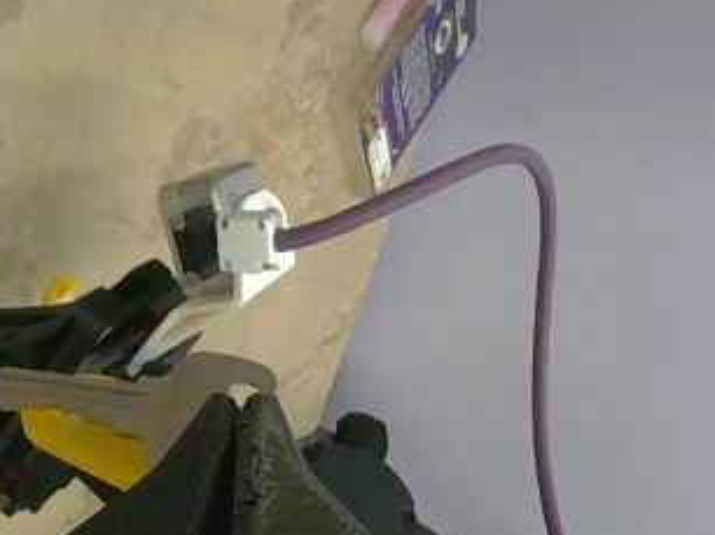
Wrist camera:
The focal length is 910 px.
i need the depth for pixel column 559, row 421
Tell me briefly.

Along the camera's viewing axis, pixel column 559, row 421 is 88.9 centimeters out.

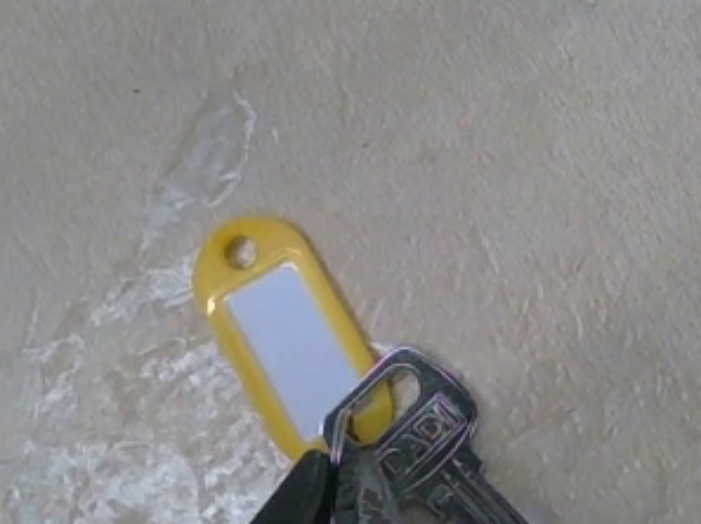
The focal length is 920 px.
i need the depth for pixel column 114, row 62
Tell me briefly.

Along the camera's viewing axis, pixel column 114, row 62 is 18.1 centimeters out.

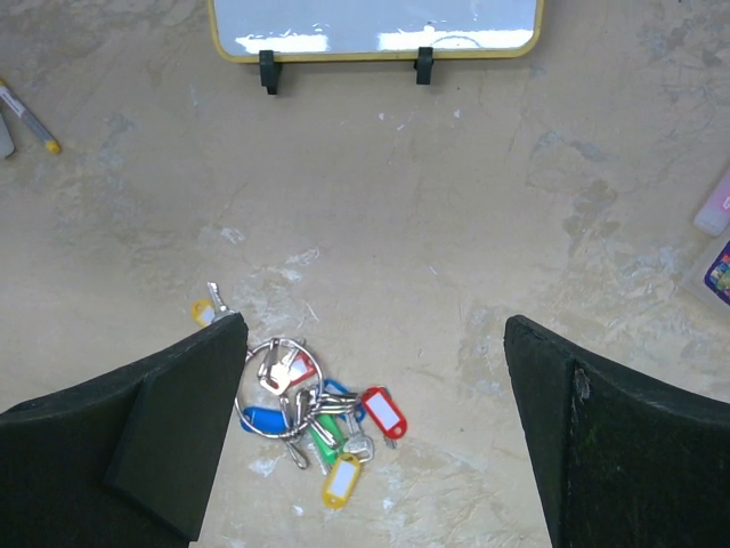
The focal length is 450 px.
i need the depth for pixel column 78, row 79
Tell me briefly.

Along the camera's viewing axis, pixel column 78, row 79 is 47.3 centimeters out.

